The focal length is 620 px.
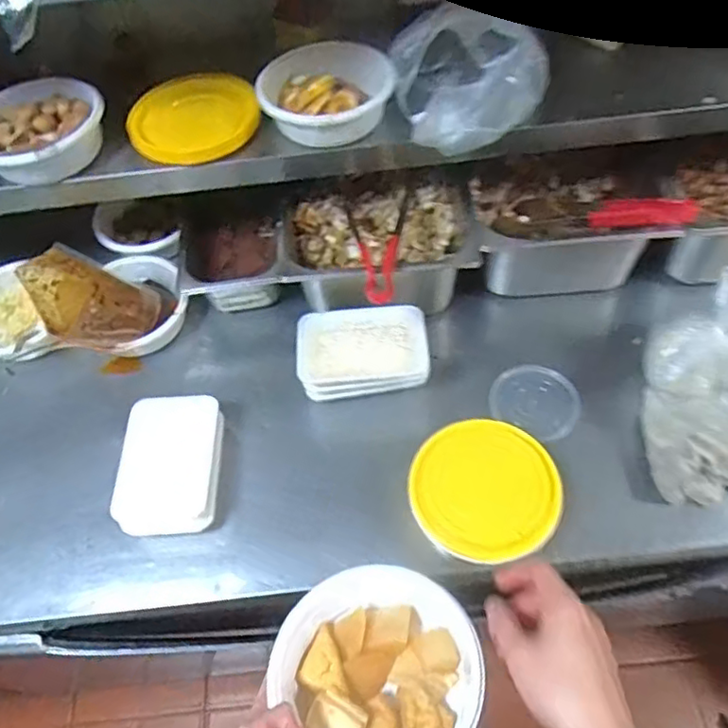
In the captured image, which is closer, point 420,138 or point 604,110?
point 420,138

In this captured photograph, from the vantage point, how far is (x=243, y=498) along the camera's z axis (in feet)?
2.63

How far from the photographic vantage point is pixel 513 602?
498 millimetres

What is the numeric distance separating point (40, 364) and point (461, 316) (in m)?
0.63

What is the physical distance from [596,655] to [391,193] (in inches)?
28.81

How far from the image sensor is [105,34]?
2.986 ft

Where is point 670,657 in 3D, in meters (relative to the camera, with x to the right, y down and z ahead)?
(0.674, 0.645, 1.352)

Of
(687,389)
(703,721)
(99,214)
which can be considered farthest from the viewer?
(703,721)

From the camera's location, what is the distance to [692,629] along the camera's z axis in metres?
1.35

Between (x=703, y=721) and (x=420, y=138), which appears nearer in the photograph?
(x=420, y=138)

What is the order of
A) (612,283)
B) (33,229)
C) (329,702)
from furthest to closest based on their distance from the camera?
(33,229), (612,283), (329,702)

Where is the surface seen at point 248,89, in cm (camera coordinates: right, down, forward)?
(-15.9, -37.7, 84.4)

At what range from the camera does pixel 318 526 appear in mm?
792

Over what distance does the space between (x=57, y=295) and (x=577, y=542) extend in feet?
2.54

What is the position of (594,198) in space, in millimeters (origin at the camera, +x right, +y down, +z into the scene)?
(372, -268, 995)

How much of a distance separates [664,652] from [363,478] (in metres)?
0.97

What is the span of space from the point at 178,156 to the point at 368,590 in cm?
60.2

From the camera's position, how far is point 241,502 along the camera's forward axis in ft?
2.62

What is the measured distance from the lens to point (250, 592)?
0.74m

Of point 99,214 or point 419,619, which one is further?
point 99,214

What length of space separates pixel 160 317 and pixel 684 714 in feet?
4.38

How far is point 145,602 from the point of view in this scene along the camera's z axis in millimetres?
730

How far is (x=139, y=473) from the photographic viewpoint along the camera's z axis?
75.1 centimetres
